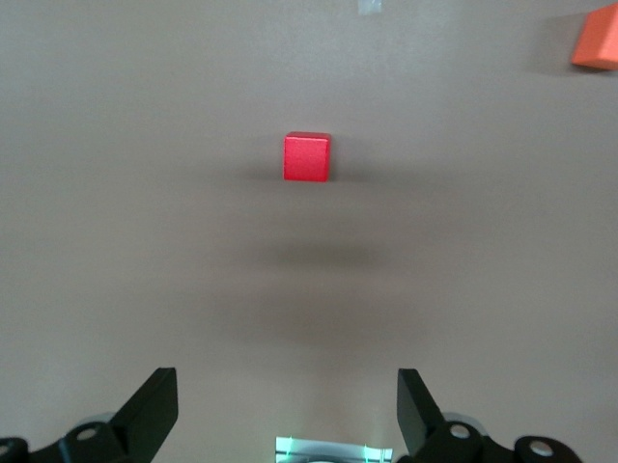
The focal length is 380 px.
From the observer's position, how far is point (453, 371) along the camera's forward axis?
0.561 meters

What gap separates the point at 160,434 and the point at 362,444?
0.586m

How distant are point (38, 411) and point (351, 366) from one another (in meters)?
0.559

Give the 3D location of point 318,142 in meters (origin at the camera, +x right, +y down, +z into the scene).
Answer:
(0.006, -0.100, 0.403)

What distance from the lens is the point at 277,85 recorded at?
42.7cm

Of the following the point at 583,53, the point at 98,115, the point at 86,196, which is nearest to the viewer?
the point at 583,53

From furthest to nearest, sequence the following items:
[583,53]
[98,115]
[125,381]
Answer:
[125,381], [98,115], [583,53]

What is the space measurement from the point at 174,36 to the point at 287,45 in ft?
0.418

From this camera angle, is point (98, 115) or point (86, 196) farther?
point (86, 196)

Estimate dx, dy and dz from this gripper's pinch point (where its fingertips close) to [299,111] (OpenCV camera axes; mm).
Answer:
(-4, -207, 273)

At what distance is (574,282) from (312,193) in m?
0.367

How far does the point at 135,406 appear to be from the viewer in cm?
11.9

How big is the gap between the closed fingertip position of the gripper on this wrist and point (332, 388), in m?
0.462

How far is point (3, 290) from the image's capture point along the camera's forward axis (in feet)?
1.838

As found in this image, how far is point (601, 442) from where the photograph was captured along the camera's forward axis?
591 millimetres

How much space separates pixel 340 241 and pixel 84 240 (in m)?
0.357

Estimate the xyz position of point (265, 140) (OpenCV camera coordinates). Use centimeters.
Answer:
(-5.7, -11.5, 45.2)

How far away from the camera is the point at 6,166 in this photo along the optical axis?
0.486m

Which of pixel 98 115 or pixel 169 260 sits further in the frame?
pixel 169 260

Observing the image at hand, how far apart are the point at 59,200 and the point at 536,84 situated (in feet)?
1.989

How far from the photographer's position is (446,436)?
0.102 metres

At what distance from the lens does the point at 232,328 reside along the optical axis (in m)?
0.558

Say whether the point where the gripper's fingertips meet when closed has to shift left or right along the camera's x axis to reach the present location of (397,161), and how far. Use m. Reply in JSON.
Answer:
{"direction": "right", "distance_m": 0.113}

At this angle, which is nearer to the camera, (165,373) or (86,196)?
(165,373)

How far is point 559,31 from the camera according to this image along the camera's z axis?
389mm

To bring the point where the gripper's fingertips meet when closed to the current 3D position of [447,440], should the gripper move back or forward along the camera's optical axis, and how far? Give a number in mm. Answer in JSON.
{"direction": "back", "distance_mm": 64}

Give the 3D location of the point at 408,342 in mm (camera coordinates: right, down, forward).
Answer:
(142, 158, 547)
